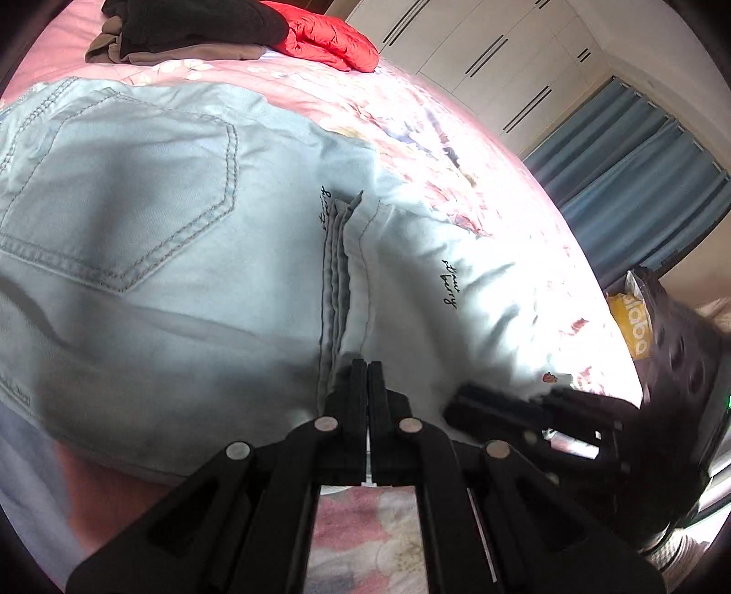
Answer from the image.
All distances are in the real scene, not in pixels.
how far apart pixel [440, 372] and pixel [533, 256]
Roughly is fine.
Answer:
~13 inches.
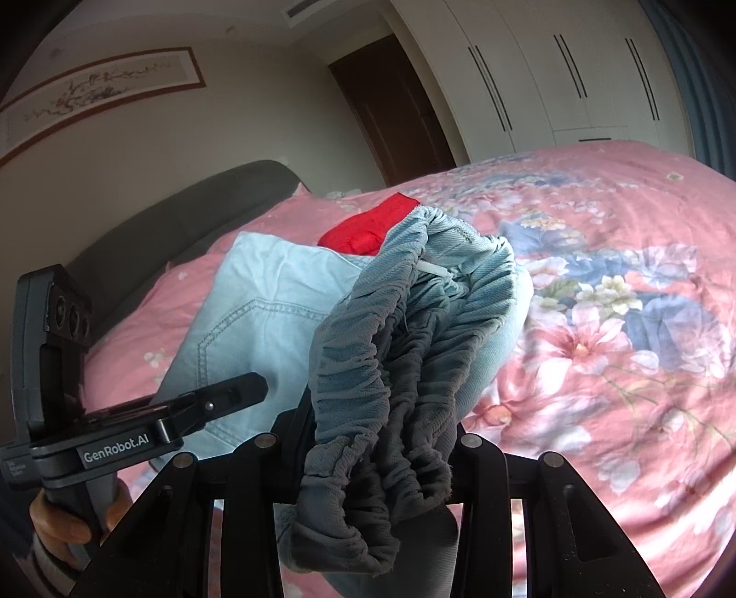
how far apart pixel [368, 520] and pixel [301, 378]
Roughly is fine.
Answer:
~4 inches.
